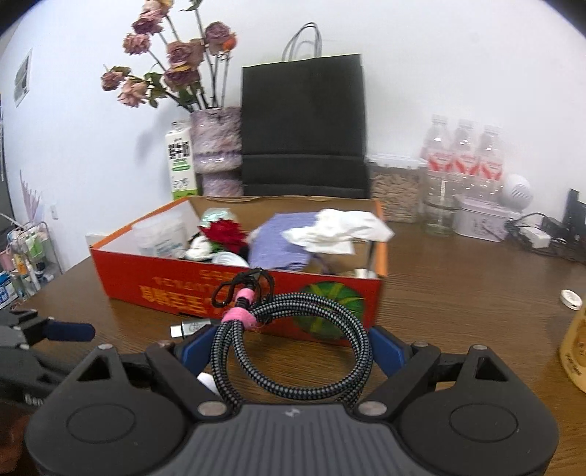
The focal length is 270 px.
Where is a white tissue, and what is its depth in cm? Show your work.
Location: (334, 229)
Edges: (289, 229), (393, 235)
Size in pixels = sqrt((393 - 289)^2 + (235 - 229)^2) = 104 px
Physical size ≈ 9.8 cm
Depth = focal length * physical size / size in pixels = 270 * 9.8 / 104 = 25.4 cm
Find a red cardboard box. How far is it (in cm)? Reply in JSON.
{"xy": [178, 286], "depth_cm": 23.9}
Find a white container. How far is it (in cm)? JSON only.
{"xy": [161, 233], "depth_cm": 29.2}
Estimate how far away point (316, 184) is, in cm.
51.6
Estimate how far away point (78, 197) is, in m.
0.960
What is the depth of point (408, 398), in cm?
6.2
